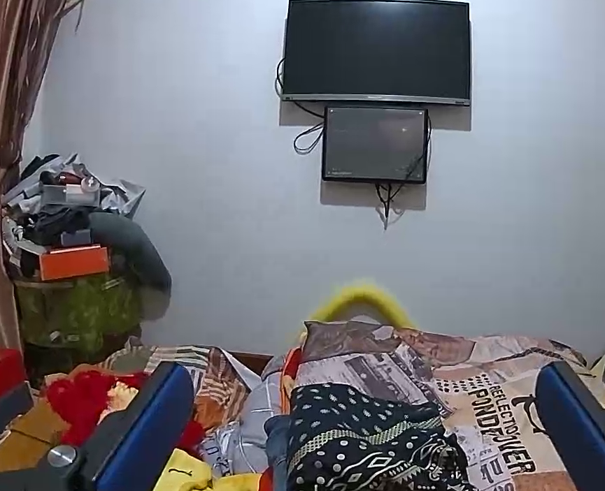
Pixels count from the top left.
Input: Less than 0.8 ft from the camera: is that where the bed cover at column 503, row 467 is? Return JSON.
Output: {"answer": false}
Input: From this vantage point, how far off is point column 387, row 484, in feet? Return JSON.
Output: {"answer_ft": 1.2}
